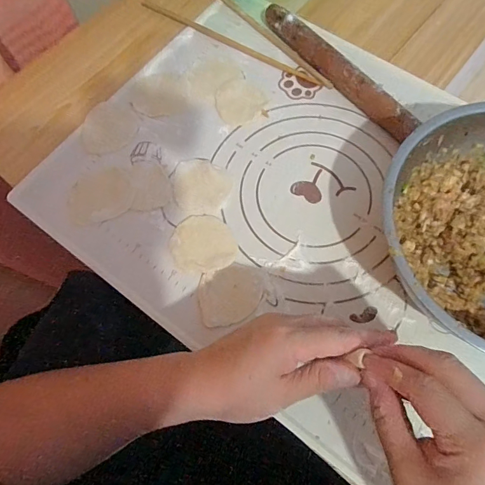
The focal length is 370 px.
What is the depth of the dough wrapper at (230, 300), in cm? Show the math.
Endpoints: (197, 296), (263, 296)
True size ~ 6.3 cm
Size in the image = 263 - 197 = 66 px
Depth = focal length * true size / size in the image = 370 * 6.3 / 66 = 35.3 cm
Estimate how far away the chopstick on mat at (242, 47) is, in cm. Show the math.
Endpoints: (142, 3), (324, 86)
True size ~ 25.3 cm
Size in the image = sqrt((324 - 142)**2 + (86 - 3)**2) = 200 px
Depth = focal length * true size / size in the image = 370 * 25.3 / 200 = 46.8 cm
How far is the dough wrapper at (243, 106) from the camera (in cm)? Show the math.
Endpoints: (218, 114), (260, 91)
True size ~ 5.7 cm
Size in the image = sqrt((260 - 218)**2 + (114 - 91)**2) = 48 px
Depth = focal length * true size / size in the image = 370 * 5.7 / 48 = 43.9 cm
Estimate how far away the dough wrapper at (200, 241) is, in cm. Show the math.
Endpoints: (169, 244), (237, 245)
True size ~ 6.9 cm
Size in the image = sqrt((237 - 169)**2 + (245 - 244)**2) = 68 px
Depth = focal length * true size / size in the image = 370 * 6.9 / 68 = 37.5 cm
